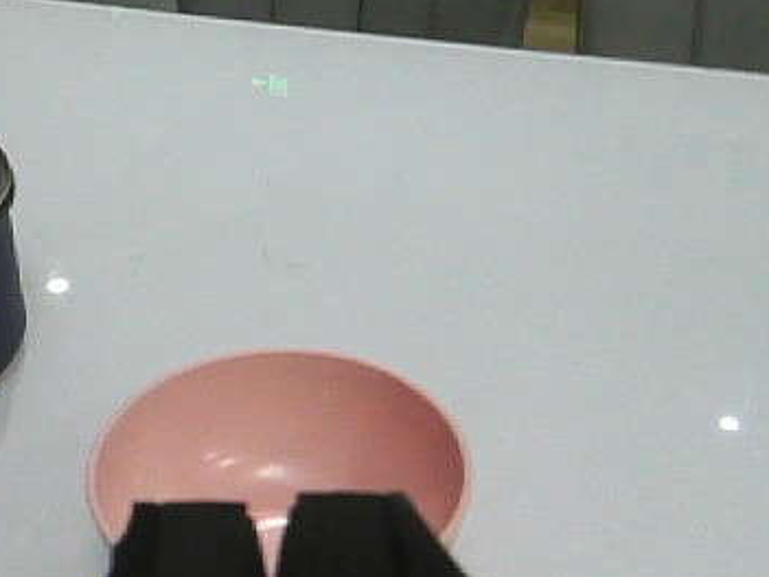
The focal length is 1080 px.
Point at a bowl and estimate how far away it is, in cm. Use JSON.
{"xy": [259, 428], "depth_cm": 44.0}
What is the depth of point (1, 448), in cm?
48.0
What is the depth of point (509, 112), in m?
0.791
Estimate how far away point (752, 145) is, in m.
0.725
